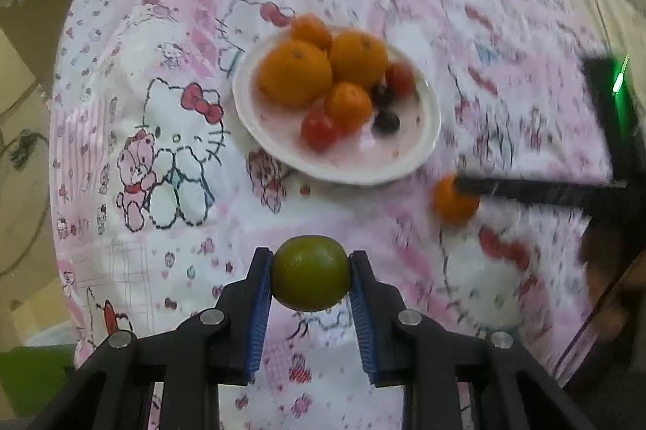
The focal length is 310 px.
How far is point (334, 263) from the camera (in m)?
0.109
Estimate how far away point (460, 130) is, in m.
0.289
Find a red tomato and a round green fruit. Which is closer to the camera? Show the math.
Red tomato: at (319, 131), depth ≈ 25.6 cm
Round green fruit: at (311, 278), depth ≈ 10.5 cm
Depths: 10.5 < 25.6
Answer: round green fruit
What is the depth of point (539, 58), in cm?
35.4
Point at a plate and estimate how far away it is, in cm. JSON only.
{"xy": [361, 158], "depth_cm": 27.2}
